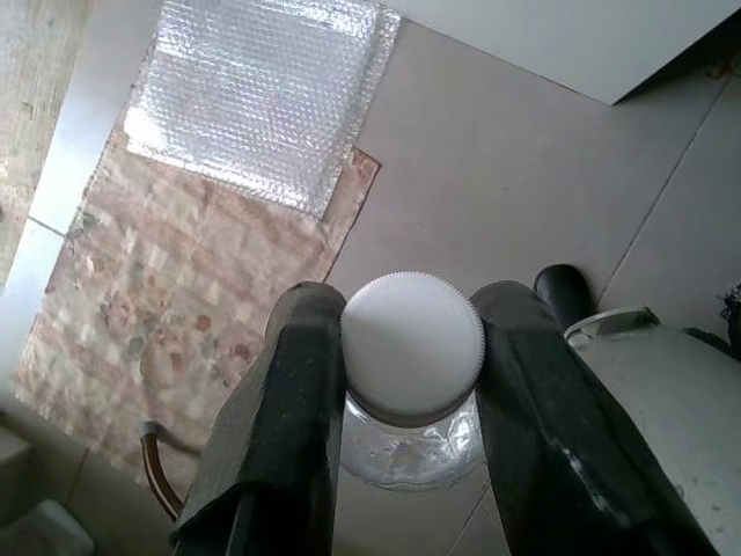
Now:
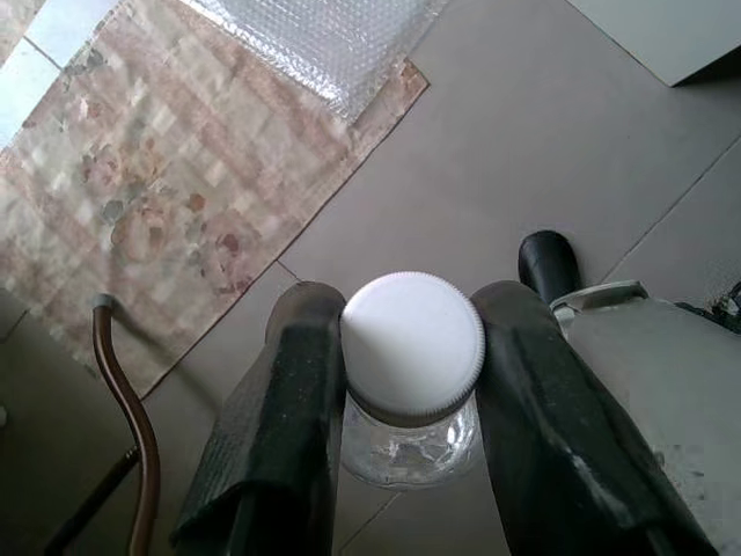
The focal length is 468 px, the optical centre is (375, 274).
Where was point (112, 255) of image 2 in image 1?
[145, 386]
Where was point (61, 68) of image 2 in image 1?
[64, 236]
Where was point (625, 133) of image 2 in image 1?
[580, 161]
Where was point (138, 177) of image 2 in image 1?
[149, 313]
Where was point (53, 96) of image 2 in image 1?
[64, 261]
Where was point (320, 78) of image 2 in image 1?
[279, 189]
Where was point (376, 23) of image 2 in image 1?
[317, 125]
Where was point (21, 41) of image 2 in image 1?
[27, 220]
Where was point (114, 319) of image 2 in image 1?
[160, 441]
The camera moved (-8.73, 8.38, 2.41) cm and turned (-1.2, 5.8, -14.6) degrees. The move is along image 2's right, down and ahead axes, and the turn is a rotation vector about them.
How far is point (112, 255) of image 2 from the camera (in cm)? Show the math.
In image 1: (145, 386)
Lens distortion: small
Without the rotation = (145, 386) rotated by (1.2, -5.8, 14.6) degrees = (63, 311)
Shift in y = 311 - 255 = 56 px
Pixels from centre = 311 - 274 = 37 px
Depth = (focal length · move down - pixels from centre · move ahead) / shift = (468 · 8.38 - 37 · 2.41) / 56 = (3921.84 - 89.17) / 56 = 3832.67 / 56 = 68.4 cm
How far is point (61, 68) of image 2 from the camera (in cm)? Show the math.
In image 1: (64, 236)
Lens distortion: small
Without the rotation = (64, 236) rotated by (1.2, -5.8, 14.6) degrees = (13, 133)
Shift in y = 133 - 68 = 65 px
Pixels from centre = 133 - 274 = -141 px
Depth = (focal length · move down - pixels from centre · move ahead) / shift = (468 · 8.38 - (-141) · 2.41) / 65 = (3921.84 - (-339.81)) / 65 = 4261.65 / 65 = 65.6 cm
